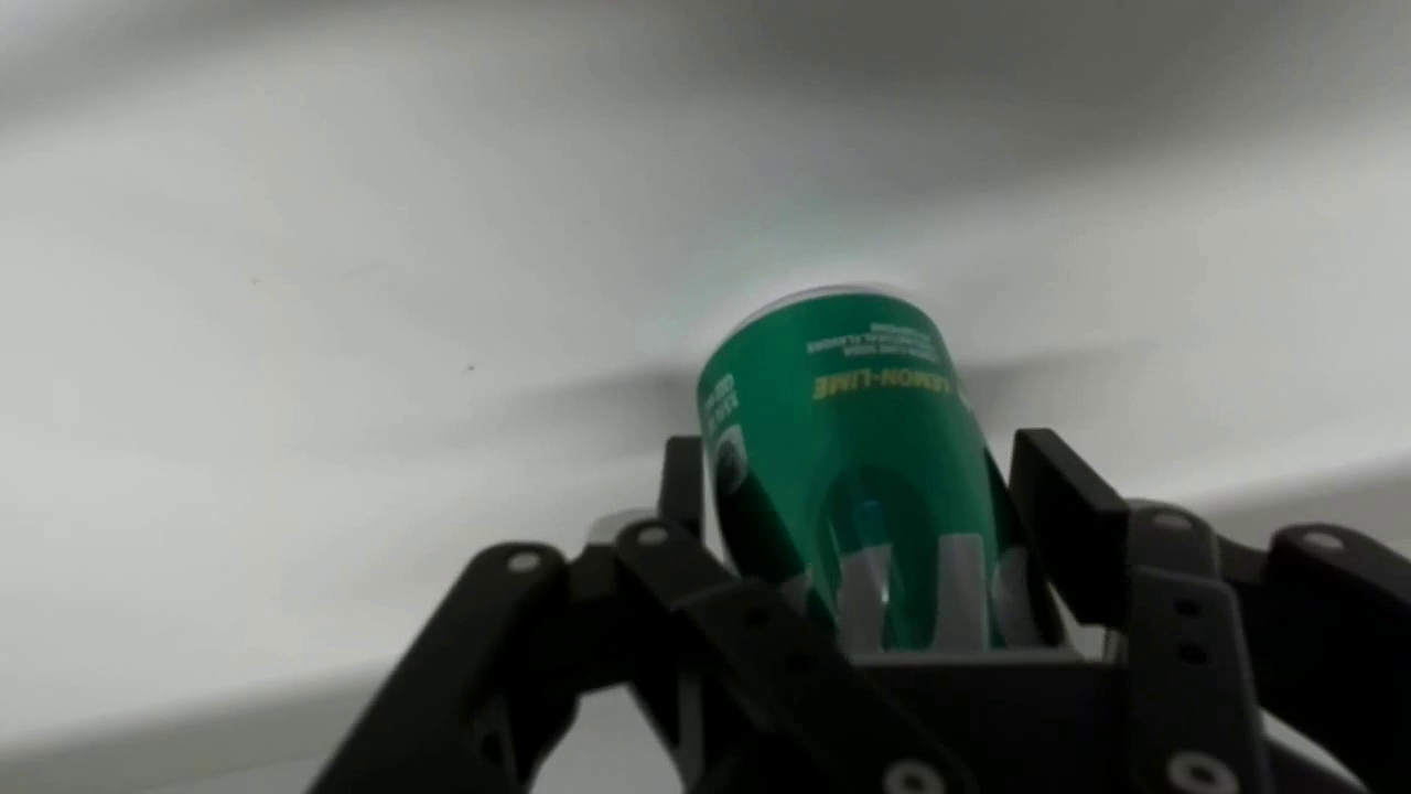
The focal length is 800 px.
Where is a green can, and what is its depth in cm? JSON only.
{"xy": [869, 522], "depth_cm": 13.5}
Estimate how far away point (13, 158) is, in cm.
11.9
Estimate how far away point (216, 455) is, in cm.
17.7
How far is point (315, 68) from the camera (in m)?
0.116
